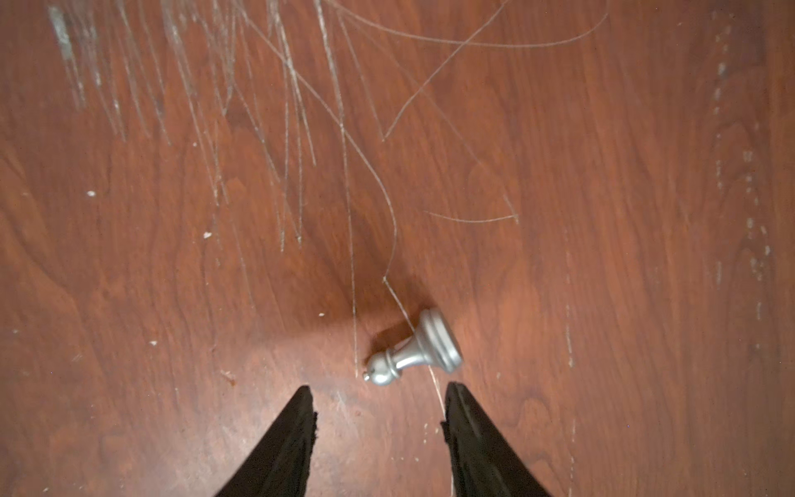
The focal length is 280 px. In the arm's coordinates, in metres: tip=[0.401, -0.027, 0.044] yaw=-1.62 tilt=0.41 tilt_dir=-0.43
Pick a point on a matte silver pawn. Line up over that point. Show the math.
Matte silver pawn: at (432, 347)
Spot straight below the gripper: (376, 363)
Offset right in the picture: about 0.025 m
Offset up in the picture: about 0.005 m
Picture right, in the arm's axes = (cos(yaw), sin(yaw)) = (cos(-1.62), sin(-1.62)) = (-0.049, -0.999)
Picture up, in the arm's axes = (-sin(yaw), cos(yaw)) = (0.999, -0.049)
Move = offset right * picture right + offset up * picture up = 0.025 * (-0.049, -0.999) + 0.005 * (0.999, -0.049) = (0.004, -0.025) m
Target = tip + move = (0.401, -0.027) + (0.004, -0.025) = (0.405, -0.052) m
Distance to move = sqrt(0.004^2 + (-0.025)^2) = 0.025 m
Lined up already (within 0.02 m)? 0.025 >= 0.02, so no
